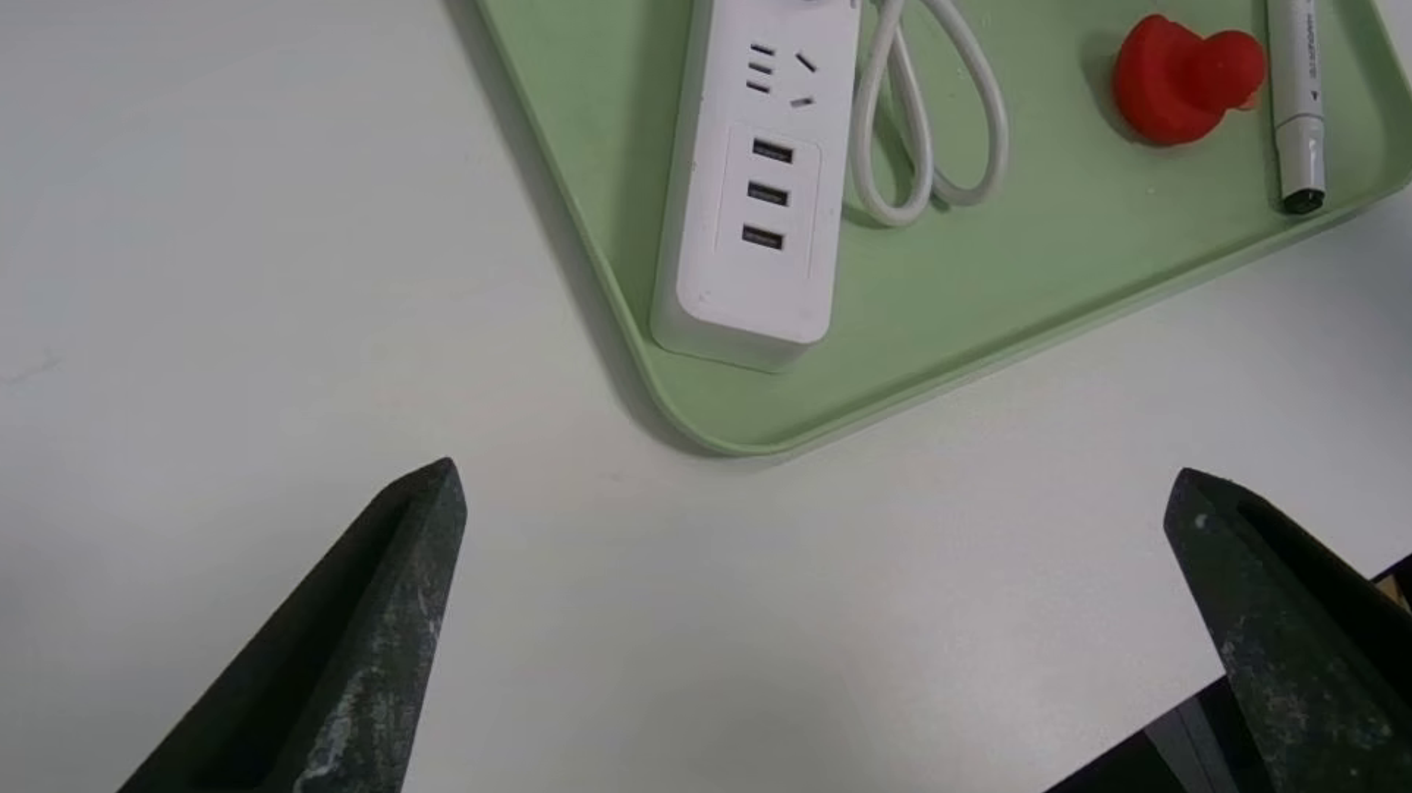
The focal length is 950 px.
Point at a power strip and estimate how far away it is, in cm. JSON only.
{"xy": [755, 178], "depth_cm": 27.8}
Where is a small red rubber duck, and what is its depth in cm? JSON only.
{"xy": [1186, 75], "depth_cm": 34.9}
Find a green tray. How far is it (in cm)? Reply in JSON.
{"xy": [1120, 219], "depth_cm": 36.1}
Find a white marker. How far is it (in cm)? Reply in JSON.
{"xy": [1310, 116], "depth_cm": 38.1}
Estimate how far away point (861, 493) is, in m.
0.31
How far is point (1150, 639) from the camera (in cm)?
34.5
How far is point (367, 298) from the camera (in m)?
0.27
